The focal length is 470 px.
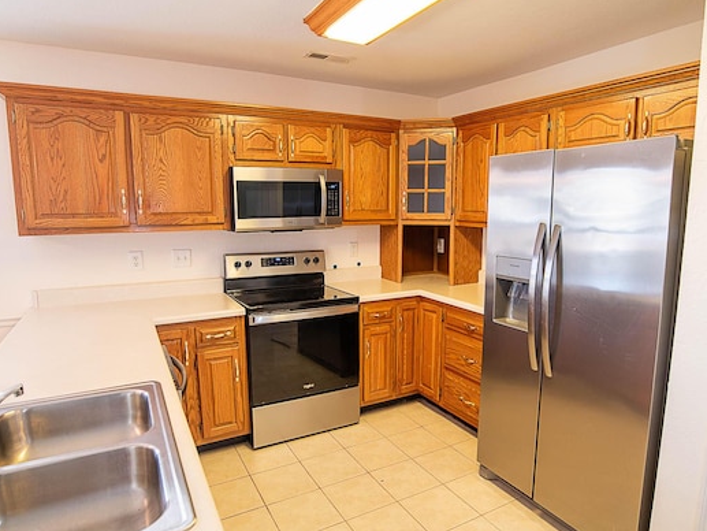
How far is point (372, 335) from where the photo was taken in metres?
3.23

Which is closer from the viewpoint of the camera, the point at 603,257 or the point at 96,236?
the point at 603,257

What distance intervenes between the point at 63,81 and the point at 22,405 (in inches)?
82.0

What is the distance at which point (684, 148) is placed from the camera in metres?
1.66

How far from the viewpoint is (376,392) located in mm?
3315

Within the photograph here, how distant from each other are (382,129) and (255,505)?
2.52 metres

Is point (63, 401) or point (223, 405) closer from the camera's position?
point (63, 401)

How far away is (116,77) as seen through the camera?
9.46 ft

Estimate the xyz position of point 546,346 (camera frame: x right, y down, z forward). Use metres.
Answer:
(0.85, 0.36, 2.05)

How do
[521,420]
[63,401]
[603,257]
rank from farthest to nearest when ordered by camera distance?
1. [521,420]
2. [603,257]
3. [63,401]

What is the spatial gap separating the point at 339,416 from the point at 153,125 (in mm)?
2132

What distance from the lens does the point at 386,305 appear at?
128 inches

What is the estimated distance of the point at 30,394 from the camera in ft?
5.04

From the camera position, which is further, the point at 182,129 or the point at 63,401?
the point at 182,129

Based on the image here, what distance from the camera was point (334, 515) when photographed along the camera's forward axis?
2.29 m

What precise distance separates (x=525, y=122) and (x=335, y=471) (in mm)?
2343

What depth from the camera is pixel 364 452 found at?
2857 millimetres

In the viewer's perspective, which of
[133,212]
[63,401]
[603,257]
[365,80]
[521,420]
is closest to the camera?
[63,401]

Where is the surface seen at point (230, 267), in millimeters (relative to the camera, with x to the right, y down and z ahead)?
(-830, 16, 3208)

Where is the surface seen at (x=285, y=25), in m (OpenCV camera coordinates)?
(-0.34, -1.20, 2.40)

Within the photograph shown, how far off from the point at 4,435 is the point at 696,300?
7.38 ft

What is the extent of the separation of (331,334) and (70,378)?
1611 millimetres

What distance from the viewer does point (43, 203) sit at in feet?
8.37
